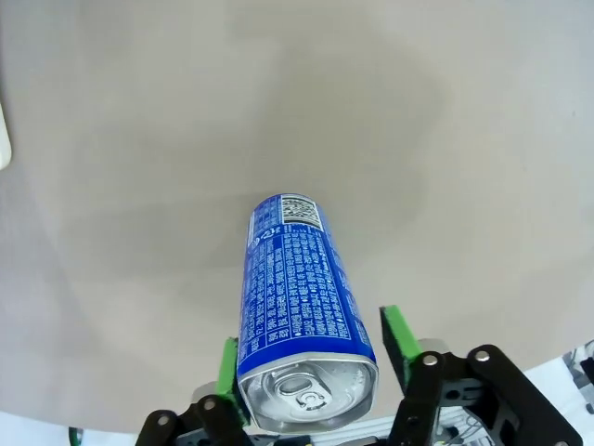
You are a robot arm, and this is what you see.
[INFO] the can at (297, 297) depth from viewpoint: 12.1 centimeters
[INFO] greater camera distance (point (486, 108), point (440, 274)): point (440, 274)
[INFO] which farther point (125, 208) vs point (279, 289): point (125, 208)
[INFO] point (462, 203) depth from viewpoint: 23.2 centimeters
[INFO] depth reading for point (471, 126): 20.2 centimeters
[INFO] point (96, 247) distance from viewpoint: 22.6 centimeters
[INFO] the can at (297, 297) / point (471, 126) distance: 17.4 centimeters
